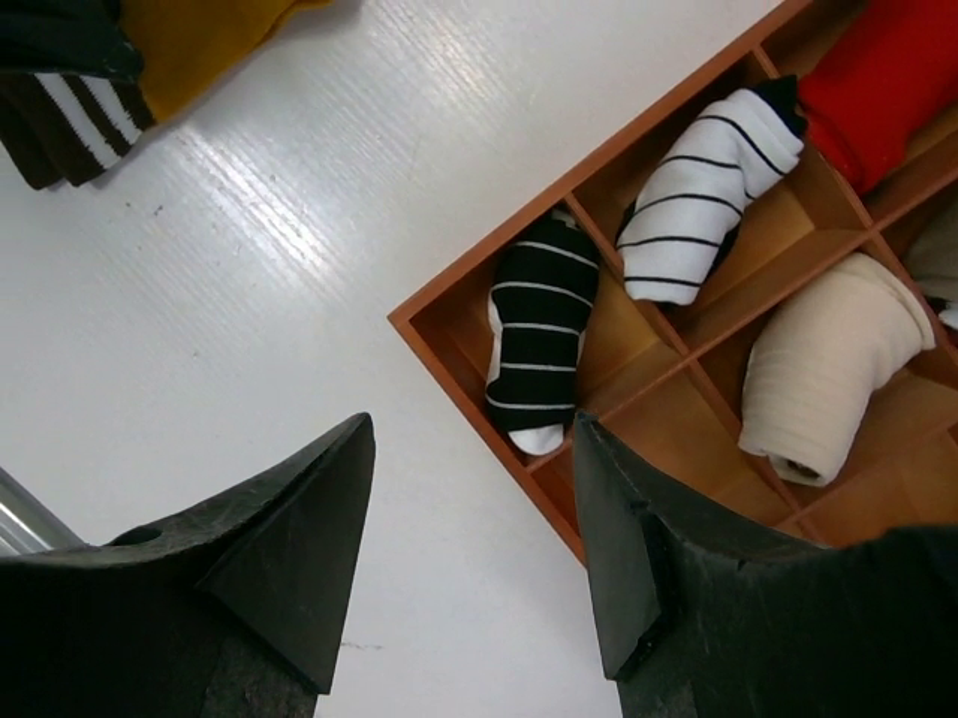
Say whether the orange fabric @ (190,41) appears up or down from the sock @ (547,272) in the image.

Up.

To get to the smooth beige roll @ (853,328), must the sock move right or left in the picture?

Right.

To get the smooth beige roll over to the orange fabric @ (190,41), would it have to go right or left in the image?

Left.

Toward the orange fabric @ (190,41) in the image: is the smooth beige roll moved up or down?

Up.

